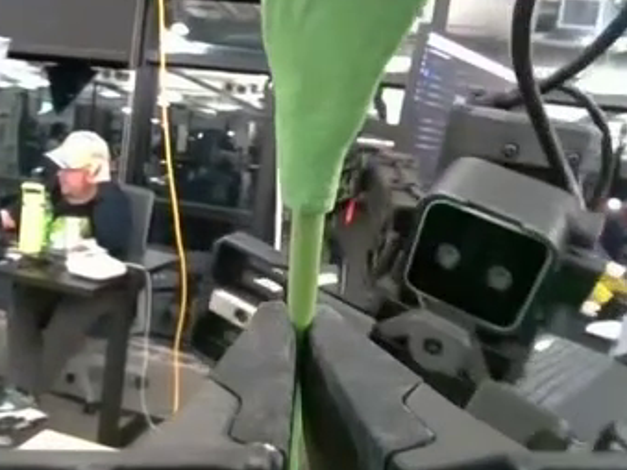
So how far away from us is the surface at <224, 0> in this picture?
~3.21 m
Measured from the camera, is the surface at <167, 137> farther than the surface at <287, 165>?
Yes
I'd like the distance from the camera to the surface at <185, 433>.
~0.06 m
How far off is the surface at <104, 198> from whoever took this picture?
~2.18 m
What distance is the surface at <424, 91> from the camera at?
~0.98 m
